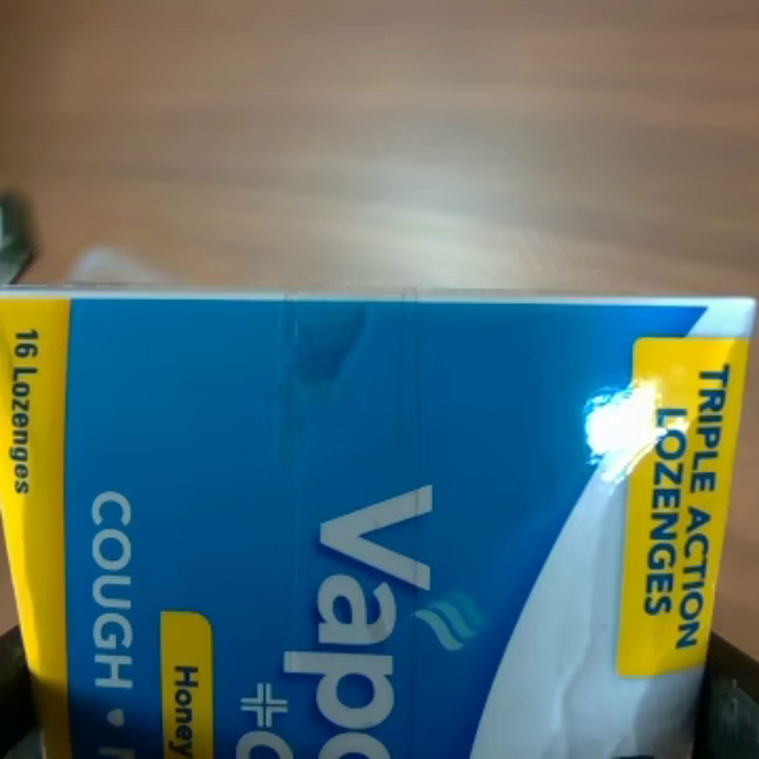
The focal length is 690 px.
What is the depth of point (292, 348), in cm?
7.1
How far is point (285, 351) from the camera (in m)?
0.071
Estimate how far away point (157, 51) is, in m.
0.494
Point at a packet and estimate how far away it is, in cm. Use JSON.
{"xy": [367, 498], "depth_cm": 6.9}
